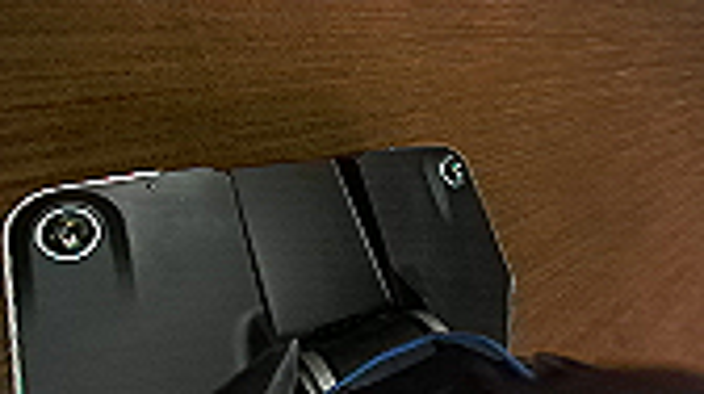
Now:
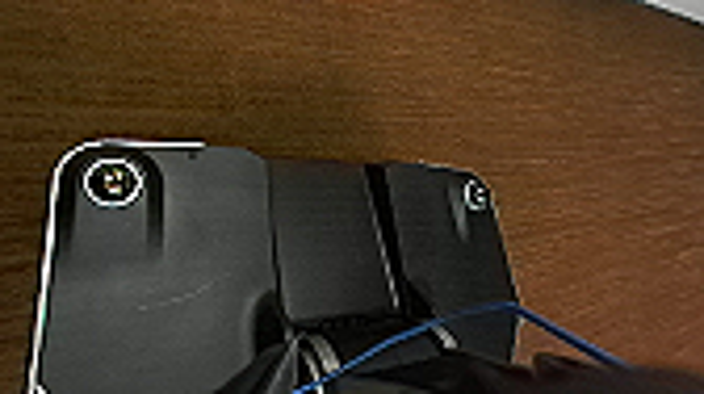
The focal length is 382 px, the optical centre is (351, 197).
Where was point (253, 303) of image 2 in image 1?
[241, 329]
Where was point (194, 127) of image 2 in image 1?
[154, 143]
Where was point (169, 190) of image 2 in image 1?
[131, 227]
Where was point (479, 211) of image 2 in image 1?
[458, 187]
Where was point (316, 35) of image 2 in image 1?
[266, 21]
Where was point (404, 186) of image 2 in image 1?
[379, 176]
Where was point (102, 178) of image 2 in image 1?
[55, 230]
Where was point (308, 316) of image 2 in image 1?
[299, 327]
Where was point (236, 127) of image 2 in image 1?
[198, 136]
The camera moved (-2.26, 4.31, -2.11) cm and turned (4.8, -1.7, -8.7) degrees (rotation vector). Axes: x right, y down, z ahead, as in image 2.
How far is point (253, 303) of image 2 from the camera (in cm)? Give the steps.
Match in image 1: (241, 329)
Lens distortion: small
With the camera's turn undone = (241, 329) rotated by (-4.8, 1.7, 8.7) degrees = (228, 346)
Shift in y = 346 − 303 = 43 px
Pixels from centre = 346 − 197 = 149 px
Depth = (focal length × move down − pixels from centre × move ahead) / shift = (382 × 4.31 − 149 × (-2.11)) / 43 = (1646.42 − (-314.39)) / 43 = 1960.81 / 43 = 45.6 cm
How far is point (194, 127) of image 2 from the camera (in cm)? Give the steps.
Match in image 1: (154, 143)
Lens distortion: small
With the camera's turn undone = (154, 143) rotated by (-4.8, 1.7, 8.7) degrees = (178, 148)
Shift in y = 148 − 127 = 21 px
Pixels from centre = 148 − 197 = -49 px
Depth = (focal length × move down − pixels from centre × move ahead) / shift = (382 × 4.31 − (-49) × (-2.11)) / 21 = (1646.42 − 103.39) / 21 = 1543.03 / 21 = 73.5 cm
